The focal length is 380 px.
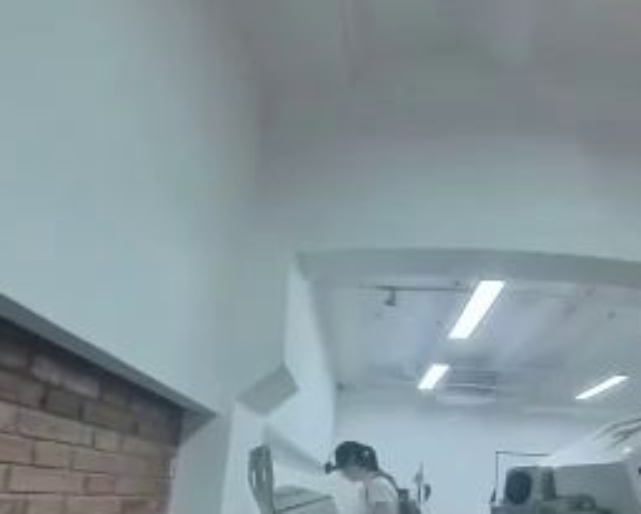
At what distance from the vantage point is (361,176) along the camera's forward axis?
5.857 feet

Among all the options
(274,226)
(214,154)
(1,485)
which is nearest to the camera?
(1,485)

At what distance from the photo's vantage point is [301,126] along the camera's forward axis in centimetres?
200.3

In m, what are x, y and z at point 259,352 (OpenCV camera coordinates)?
(-0.208, 0.328, 1.286)

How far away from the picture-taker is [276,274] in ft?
4.747

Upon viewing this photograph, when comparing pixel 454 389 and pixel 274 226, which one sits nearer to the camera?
pixel 274 226

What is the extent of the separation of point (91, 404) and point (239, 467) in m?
0.681

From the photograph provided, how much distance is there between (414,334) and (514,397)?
204.5cm

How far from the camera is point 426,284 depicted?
3.625 m

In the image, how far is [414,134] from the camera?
189.1 centimetres

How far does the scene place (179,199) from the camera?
1026 mm

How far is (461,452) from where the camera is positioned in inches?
188.49

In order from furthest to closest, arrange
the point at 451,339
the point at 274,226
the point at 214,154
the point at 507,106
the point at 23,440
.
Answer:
the point at 451,339, the point at 507,106, the point at 274,226, the point at 214,154, the point at 23,440

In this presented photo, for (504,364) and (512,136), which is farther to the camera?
(504,364)

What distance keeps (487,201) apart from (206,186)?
1.139 meters

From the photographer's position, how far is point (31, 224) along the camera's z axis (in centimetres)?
49.1

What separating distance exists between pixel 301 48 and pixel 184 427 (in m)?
1.847

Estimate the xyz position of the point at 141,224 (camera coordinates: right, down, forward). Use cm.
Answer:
(-40.1, -9.3, 82.4)

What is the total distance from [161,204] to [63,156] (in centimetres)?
35.2

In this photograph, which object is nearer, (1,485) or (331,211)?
(1,485)

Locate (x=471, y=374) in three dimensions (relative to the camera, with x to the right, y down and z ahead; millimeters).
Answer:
(2204, 1541, 5239)

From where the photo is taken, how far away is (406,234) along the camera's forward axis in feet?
5.304

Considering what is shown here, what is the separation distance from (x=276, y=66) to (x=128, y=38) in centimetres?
126.6
